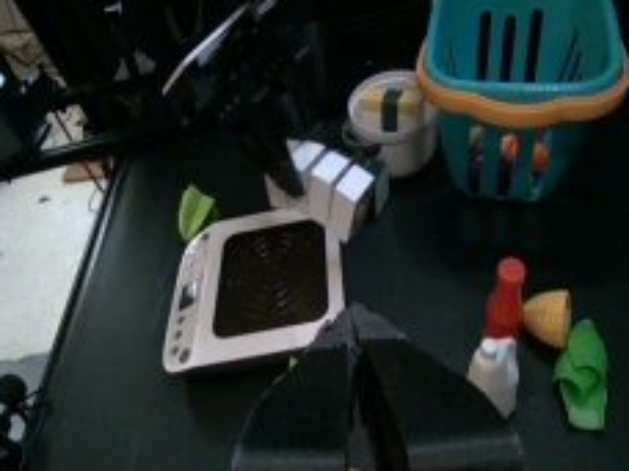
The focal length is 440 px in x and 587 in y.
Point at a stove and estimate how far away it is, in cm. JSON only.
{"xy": [257, 287], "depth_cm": 40.2}
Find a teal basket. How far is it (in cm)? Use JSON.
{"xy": [536, 67], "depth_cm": 55.5}
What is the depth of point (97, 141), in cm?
61.9
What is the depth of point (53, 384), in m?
0.407
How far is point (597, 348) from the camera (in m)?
0.342
